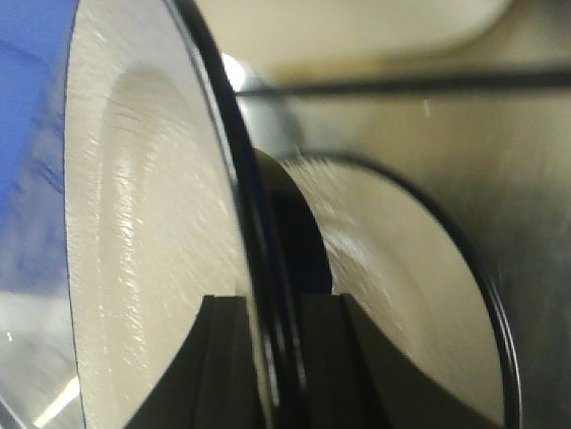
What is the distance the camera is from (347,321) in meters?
0.100

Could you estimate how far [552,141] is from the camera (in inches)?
10.36

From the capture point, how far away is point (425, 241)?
25.7 centimetres

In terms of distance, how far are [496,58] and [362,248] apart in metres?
0.132

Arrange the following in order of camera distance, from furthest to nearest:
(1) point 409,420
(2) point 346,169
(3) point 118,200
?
(2) point 346,169 → (3) point 118,200 → (1) point 409,420

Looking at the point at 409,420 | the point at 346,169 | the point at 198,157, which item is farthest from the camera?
the point at 346,169

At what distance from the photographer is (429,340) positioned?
10.20 inches

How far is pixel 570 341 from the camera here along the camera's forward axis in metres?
0.239

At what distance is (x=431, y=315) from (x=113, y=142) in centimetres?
17.6

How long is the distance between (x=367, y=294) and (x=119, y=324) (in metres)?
0.135

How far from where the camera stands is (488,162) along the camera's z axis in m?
0.280

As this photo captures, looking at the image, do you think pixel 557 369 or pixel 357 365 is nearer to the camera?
pixel 357 365

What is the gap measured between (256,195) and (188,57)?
0.036 meters

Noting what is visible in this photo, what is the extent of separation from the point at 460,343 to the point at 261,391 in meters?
0.184

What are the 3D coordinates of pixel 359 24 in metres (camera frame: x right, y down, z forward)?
(0.042, -0.108, 0.286)

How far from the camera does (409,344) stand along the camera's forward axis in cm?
26.7

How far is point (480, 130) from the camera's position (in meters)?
0.286

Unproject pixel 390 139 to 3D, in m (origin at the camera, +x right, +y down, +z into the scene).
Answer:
(0.066, -0.047, 0.317)

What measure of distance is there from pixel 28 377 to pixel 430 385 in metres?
0.583

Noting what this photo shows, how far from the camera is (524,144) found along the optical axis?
27.1 cm

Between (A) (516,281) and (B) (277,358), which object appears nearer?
(B) (277,358)

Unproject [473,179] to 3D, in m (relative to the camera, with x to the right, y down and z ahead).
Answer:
(0.105, -0.020, 0.283)

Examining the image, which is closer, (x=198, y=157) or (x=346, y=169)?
(x=198, y=157)
